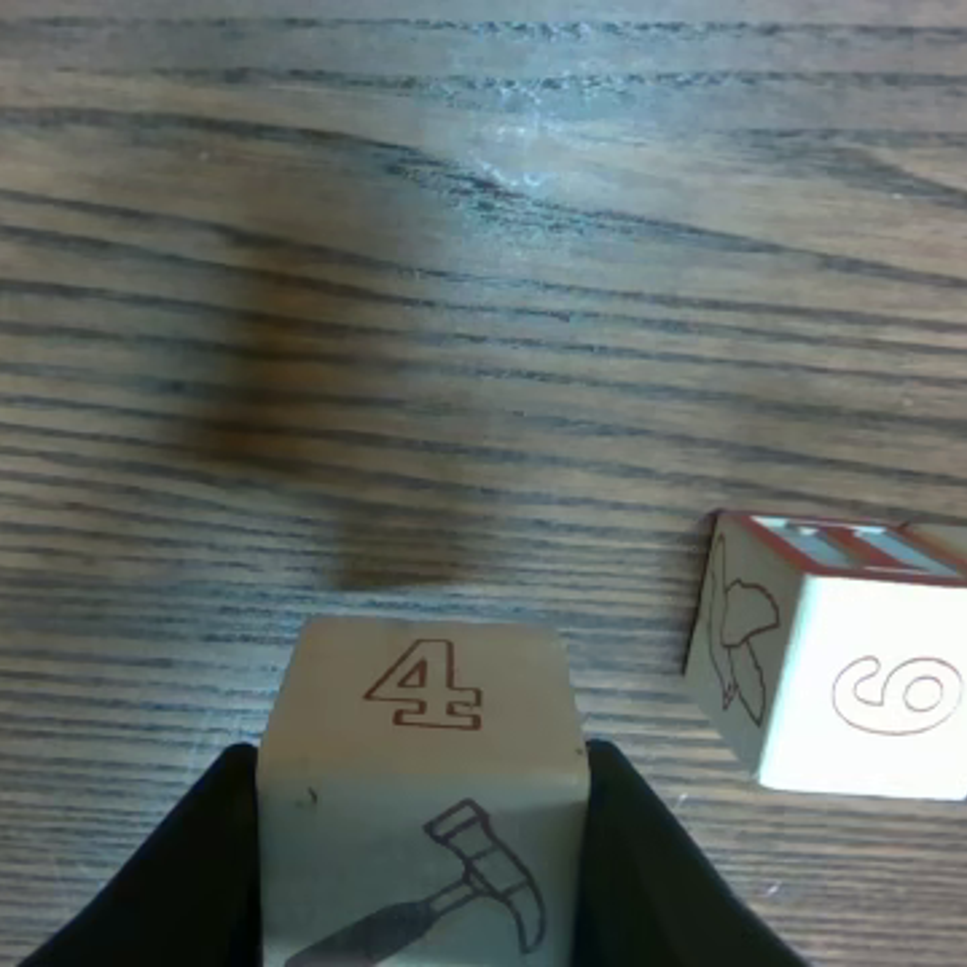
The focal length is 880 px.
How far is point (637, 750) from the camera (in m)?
0.146
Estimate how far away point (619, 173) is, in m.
0.123
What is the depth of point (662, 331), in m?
0.129
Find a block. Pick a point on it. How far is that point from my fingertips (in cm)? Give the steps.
Where the fingertips would meet: at (392, 794), depth ≈ 9.5 cm
Block: at (425, 756), depth ≈ 8.0 cm
Forward = object depth − fingertip depth = 8.0 − 9.5 = -1.5 cm
Right of the fingertips ≈ 0.3 cm
Down from the fingertips ≈ -0.9 cm
Distance = √(forward² + right² + down²) = √((-1.5)² + 0.3² + (-0.9)²) = 1.8 cm
